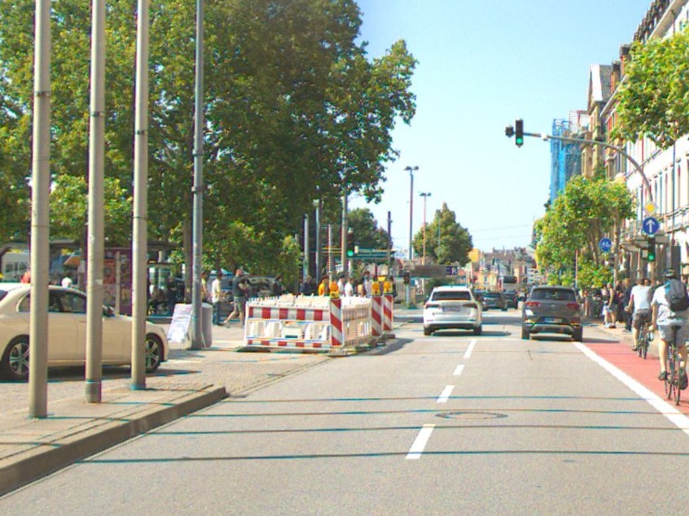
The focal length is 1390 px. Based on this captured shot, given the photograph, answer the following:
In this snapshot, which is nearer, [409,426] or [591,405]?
[409,426]

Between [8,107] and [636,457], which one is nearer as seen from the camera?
[636,457]

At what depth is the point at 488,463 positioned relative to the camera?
38.0ft

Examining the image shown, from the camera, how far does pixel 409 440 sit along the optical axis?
13.7m

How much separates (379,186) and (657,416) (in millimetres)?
45514

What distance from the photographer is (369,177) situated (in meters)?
61.7

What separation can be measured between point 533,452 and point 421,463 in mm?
1238

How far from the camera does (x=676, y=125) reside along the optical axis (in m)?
27.2

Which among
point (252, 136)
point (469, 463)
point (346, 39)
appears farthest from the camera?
point (346, 39)

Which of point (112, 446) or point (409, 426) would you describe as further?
point (409, 426)

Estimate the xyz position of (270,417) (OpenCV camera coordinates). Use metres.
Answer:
(-0.83, 1.74, 16.17)

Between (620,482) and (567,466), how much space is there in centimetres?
92

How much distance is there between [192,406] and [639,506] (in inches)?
347

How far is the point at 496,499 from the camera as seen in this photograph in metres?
9.80

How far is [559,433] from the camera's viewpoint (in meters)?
14.2

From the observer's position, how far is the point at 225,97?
5785 centimetres

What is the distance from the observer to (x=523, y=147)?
46823mm

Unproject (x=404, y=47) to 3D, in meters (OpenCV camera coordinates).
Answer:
(2.70, -8.99, 62.70)

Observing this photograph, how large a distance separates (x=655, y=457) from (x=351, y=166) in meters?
51.5

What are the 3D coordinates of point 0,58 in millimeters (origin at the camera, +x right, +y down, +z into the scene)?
(-14972, -8369, 64166)

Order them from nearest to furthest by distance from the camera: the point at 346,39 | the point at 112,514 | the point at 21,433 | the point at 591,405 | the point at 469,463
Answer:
1. the point at 112,514
2. the point at 469,463
3. the point at 21,433
4. the point at 591,405
5. the point at 346,39

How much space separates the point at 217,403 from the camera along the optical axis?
18.2 m

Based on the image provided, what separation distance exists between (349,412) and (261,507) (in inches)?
273
